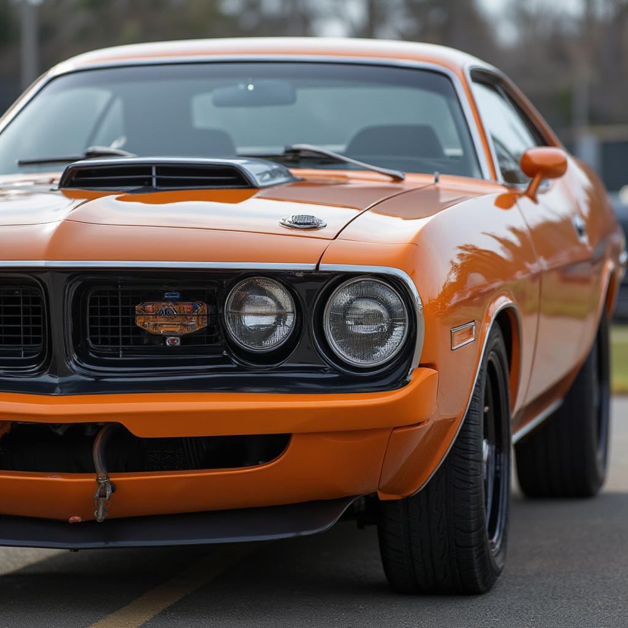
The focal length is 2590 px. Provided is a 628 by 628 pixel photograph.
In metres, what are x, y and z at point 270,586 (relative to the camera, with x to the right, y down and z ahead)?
(-0.12, 0.78, 7.43)

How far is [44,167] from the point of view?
29.7ft

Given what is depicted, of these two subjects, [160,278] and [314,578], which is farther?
[314,578]

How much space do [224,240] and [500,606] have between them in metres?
1.51

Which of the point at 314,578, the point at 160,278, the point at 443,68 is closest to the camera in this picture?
the point at 160,278

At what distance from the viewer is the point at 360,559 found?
8.28 meters

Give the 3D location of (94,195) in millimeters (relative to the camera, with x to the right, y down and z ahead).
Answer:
(-596, -320, 7016)

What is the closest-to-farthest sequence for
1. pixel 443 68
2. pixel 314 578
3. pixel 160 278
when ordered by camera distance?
pixel 160 278 < pixel 314 578 < pixel 443 68

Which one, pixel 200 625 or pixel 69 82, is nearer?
pixel 200 625

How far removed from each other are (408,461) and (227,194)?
1.18 meters

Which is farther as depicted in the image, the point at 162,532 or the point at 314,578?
the point at 314,578

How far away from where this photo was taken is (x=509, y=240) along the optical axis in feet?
25.6

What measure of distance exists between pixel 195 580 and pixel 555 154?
229 centimetres

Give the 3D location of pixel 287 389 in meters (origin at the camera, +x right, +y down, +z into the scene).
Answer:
(-0.06, 0.18, 6.02)

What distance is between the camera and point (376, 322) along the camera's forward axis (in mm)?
6121

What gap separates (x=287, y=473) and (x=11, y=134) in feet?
11.8

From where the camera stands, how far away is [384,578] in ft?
25.0

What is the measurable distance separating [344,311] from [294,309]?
13 cm

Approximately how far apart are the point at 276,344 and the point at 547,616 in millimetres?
1251

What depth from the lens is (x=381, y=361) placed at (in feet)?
20.0

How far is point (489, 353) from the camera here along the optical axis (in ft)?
23.6

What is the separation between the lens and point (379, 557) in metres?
8.34

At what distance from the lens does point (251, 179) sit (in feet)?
24.2
